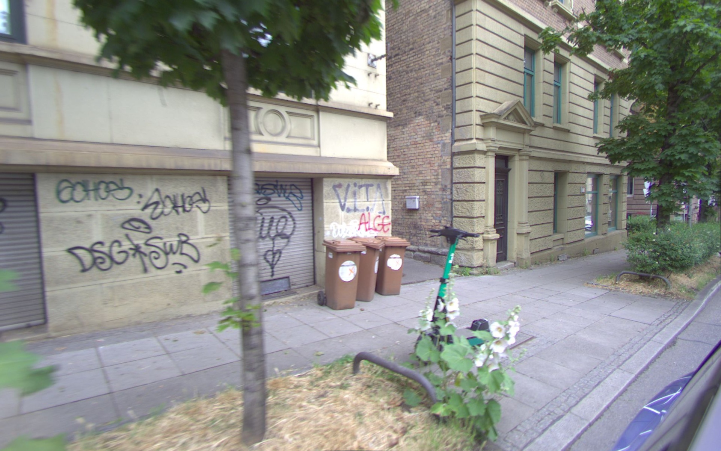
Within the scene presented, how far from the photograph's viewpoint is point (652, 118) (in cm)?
791

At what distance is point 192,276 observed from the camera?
4.56m

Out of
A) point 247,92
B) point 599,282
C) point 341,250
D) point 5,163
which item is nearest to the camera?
point 247,92

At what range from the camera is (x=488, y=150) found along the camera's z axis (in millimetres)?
8643

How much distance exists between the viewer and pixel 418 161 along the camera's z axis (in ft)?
32.2

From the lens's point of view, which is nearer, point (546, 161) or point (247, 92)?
point (247, 92)

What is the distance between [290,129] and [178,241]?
2182 mm

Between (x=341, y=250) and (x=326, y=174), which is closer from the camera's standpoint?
(x=341, y=250)

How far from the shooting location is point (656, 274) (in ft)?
24.0

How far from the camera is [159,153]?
419 cm

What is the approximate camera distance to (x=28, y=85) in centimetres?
358

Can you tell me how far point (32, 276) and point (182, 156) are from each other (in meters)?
1.87

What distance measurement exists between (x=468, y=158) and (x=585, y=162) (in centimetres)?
662

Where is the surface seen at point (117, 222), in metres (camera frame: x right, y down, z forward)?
(-2.57, 0.01, 4.03)

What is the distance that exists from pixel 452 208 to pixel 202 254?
20.4 feet

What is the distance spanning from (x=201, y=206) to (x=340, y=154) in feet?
7.72

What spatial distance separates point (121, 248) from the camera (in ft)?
13.3

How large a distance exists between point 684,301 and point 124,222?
8.55 meters

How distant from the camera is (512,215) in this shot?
997 cm

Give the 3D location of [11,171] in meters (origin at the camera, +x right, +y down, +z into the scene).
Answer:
(-3.40, -0.47, 3.68)

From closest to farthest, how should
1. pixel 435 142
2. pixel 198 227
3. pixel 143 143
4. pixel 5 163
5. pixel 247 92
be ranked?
pixel 247 92 → pixel 5 163 → pixel 143 143 → pixel 198 227 → pixel 435 142

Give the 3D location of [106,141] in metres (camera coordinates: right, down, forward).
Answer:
(-2.63, -0.81, 3.93)

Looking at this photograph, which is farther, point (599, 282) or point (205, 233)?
point (599, 282)
